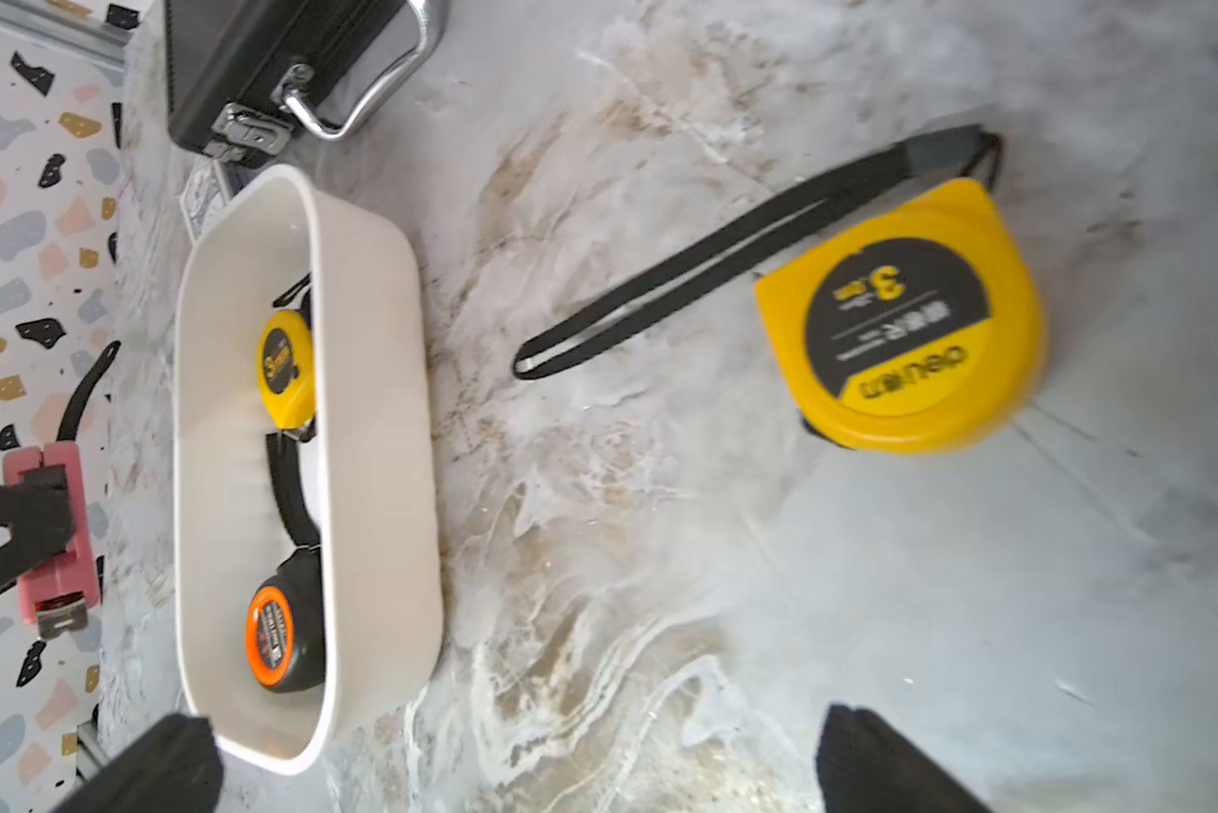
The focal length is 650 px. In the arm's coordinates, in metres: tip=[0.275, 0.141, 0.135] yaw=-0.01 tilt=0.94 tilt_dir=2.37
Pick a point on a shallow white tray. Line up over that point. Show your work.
Shallow white tray: at (289, 230)
Spot straight below the gripper: (832, 616)
Gap right in the image ≈ -0.259 m
Gap up in the image ≈ 0.154 m
Image right, in the arm's axes = (cos(yaw), sin(yaw)) = (cos(-0.01), sin(-0.01)) = (1.000, -0.010)
Image up, in the arm's axes = (-sin(yaw), cos(yaw)) = (0.010, 1.000)
Move = gap right · image right + gap up · image up = -0.259 · (1.000, -0.010) + 0.154 · (0.010, 1.000) = (-0.257, 0.157) m
Goal = tip + move = (0.275, 0.141) + (-0.257, 0.157) = (0.018, 0.298) m
Length of the move = √((-0.257)² + 0.157²) = 0.301 m
Lined up before the move (within 0.02 m)? 0.301 ≥ 0.02, so no
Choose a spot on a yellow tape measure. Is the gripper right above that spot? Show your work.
Yellow tape measure: at (901, 314)
Spot straight below the gripper: (832, 616)
Gap right in the image ≈ 0.028 m
Gap up in the image ≈ 0.071 m
Image right, in the arm's axes = (cos(yaw), sin(yaw)) = (cos(-0.01), sin(-0.01)) = (1.000, -0.010)
Image up, in the arm's axes = (-sin(yaw), cos(yaw)) = (0.010, 1.000)
Move = gap right · image right + gap up · image up = 0.028 · (1.000, -0.010) + 0.071 · (0.010, 1.000) = (0.029, 0.071) m
Goal = tip + move = (0.275, 0.141) + (0.029, 0.071) = (0.304, 0.212) m
Length of the move = √(0.029² + 0.071²) = 0.077 m
Lined up (within 0.02 m)? 0.077 ≥ 0.02, so no
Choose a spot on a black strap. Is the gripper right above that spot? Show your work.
Black strap: at (837, 191)
Spot straight below the gripper: (832, 616)
Gap right in the image ≈ 0.010 m
Gap up in the image ≈ 0.110 m
Image right, in the arm's axes = (cos(yaw), sin(yaw)) = (cos(-0.01), sin(-0.01)) = (1.000, -0.010)
Image up, in the arm's axes = (-sin(yaw), cos(yaw)) = (0.010, 1.000)
Move = gap right · image right + gap up · image up = 0.010 · (1.000, -0.010) + 0.110 · (0.010, 1.000) = (0.011, 0.110) m
Goal = tip + move = (0.275, 0.141) + (0.011, 0.110) = (0.286, 0.251) m
Length of the move = √(0.011² + 0.110²) = 0.111 m
Lined up (within 0.02 m)? 0.111 ≥ 0.02, so no
